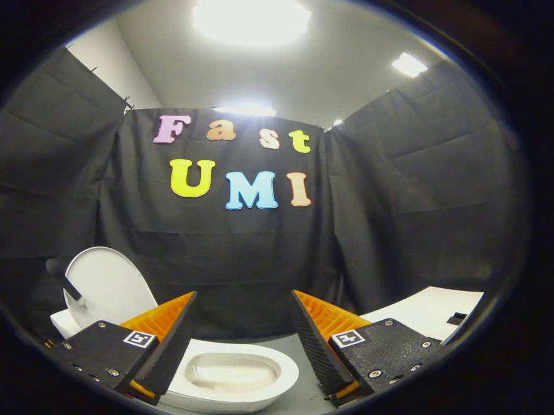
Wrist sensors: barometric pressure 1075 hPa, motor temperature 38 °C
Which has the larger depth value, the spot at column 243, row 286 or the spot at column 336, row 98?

The spot at column 336, row 98 is the farther one.

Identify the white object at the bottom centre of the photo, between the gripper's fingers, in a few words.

A toilet

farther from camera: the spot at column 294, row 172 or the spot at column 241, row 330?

The spot at column 294, row 172 is the more distant one.

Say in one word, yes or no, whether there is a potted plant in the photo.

No

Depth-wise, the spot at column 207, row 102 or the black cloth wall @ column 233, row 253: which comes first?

The black cloth wall @ column 233, row 253.

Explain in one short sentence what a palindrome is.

A palindrome is a word or phrase that reads the same forwards and backwards.

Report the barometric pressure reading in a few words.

1075 hPa

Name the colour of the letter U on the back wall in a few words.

Bright yellow

